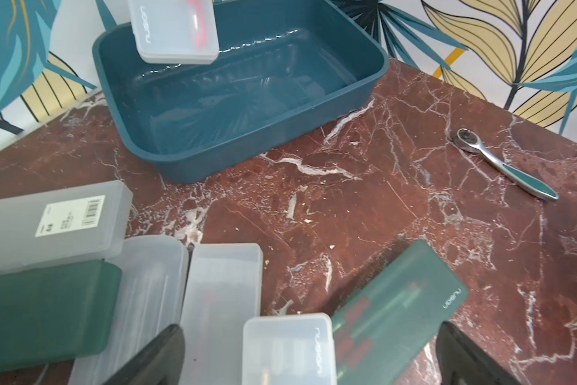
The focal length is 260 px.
Q: What's the camera's distance to the barcode sticker? Use metres.
A: Roughly 0.253 metres
Q: Figure out the length of the barcode sticker. Use metres.
A: Roughly 0.057 metres
Q: Checking: how far is the green case located at (35, 316) from my camera right now? Use metres.
A: Roughly 0.209 metres
